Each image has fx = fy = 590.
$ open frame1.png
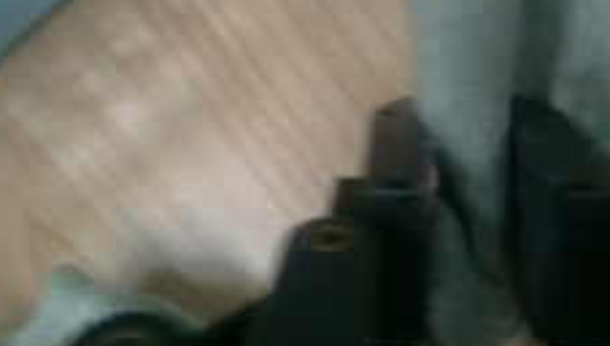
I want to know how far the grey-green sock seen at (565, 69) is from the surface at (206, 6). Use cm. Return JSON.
{"answer_cm": 8.1}
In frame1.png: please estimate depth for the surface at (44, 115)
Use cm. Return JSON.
{"answer_cm": 14.2}
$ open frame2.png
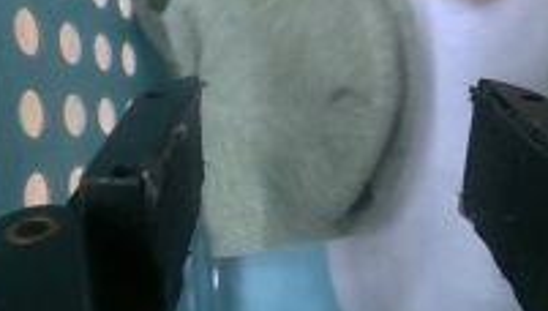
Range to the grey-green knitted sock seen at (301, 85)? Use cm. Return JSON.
{"answer_cm": 13.0}
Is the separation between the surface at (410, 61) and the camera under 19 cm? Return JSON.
{"answer": true}
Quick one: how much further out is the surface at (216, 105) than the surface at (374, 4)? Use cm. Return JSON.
{"answer_cm": 2.1}
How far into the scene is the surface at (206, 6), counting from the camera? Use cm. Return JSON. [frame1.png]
{"answer_cm": 13.5}
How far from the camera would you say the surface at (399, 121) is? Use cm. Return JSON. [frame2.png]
{"answer_cm": 12.6}
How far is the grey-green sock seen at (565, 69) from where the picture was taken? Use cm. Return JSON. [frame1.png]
{"answer_cm": 9.2}
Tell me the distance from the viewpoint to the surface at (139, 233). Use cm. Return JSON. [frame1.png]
{"answer_cm": 13.4}
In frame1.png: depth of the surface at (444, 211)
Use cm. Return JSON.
{"answer_cm": 8.7}
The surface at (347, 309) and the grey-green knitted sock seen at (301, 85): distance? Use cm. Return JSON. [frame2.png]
{"answer_cm": 5.8}
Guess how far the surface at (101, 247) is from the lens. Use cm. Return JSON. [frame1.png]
{"answer_cm": 13.6}
